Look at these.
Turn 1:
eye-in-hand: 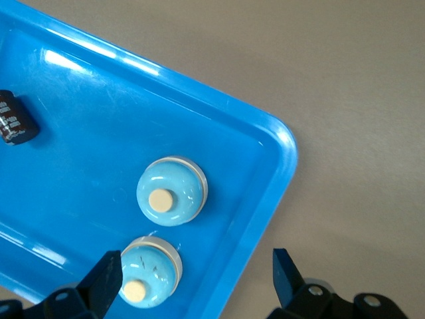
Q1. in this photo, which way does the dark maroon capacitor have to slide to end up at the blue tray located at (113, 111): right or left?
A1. Right

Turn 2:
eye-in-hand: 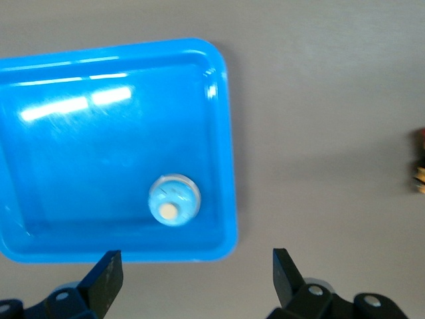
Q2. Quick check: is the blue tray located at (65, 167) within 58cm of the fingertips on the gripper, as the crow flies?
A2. Yes

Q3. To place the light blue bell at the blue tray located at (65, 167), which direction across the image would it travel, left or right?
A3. Left

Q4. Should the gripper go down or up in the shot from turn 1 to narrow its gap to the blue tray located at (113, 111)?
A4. Up

